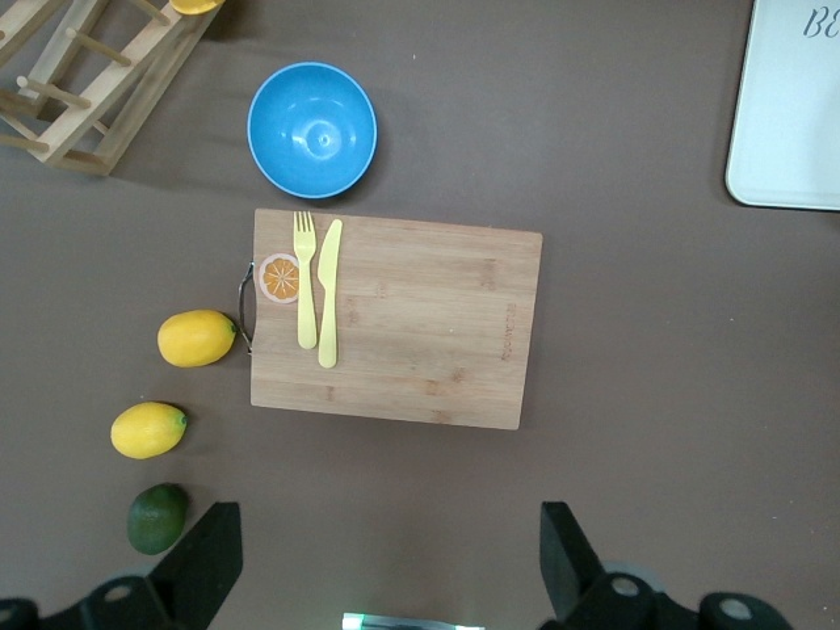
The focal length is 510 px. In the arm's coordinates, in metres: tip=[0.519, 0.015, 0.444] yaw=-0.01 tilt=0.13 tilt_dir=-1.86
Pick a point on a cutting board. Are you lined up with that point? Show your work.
Cutting board: pixel (436, 295)
Going straight down, the gripper lands at: (429, 293)
Gap right in the image ≈ 0.009 m
Gap up in the image ≈ -0.003 m
Image right, in the arm's axes = (cos(yaw), sin(yaw)) = (cos(-0.01), sin(-0.01)) = (1.000, -0.010)
Image up, in the arm's axes = (-sin(yaw), cos(yaw)) = (0.010, 1.000)
Move = gap right * image right + gap up * image up = 0.009 * (1.000, -0.010) + (-0.003) * (0.010, 1.000) = (0.009, -0.003) m
Target = tip + move = (0.519, 0.015) + (0.009, -0.003) = (0.528, 0.012) m
Distance to move = sqrt(0.009^2 + (-0.003)^2) = 0.009 m
Lined up (within 0.02 m)? 0.009 < 0.02, so yes
